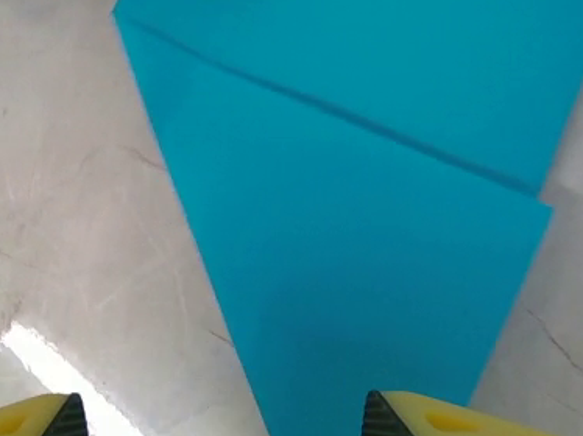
The approach depth from the fingertips to the teal-blue paper at (365, 260) is about 4.4 centimeters.
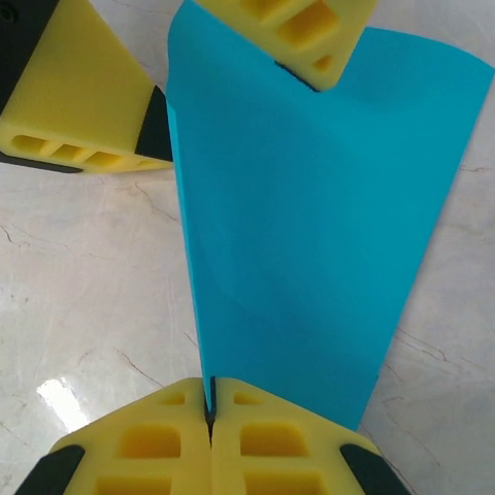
The approach depth from the fingertips to the teal-blue paper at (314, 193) is about 5.2 centimeters.
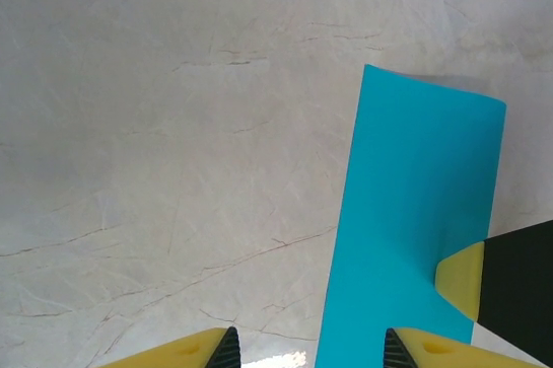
The approach depth from the fingertips to the paper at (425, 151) is about 14.0 centimeters.
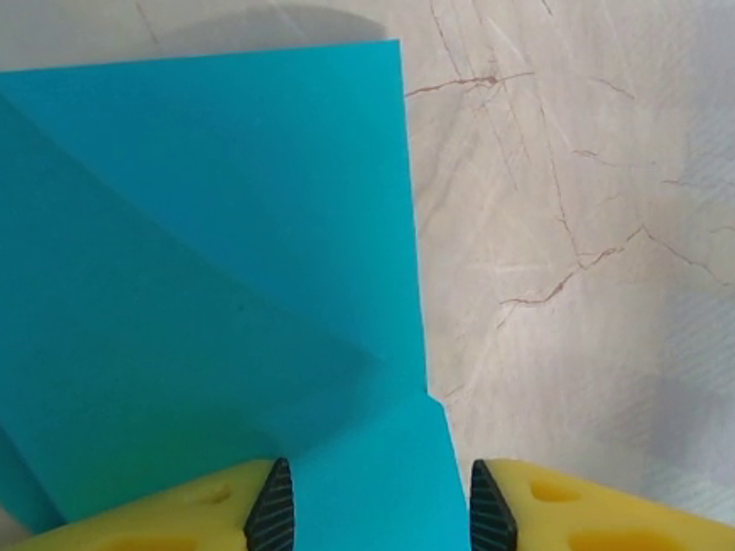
The approach depth from the fingertips to the teal paper sheet at (239, 181) is about 1.2 centimeters.
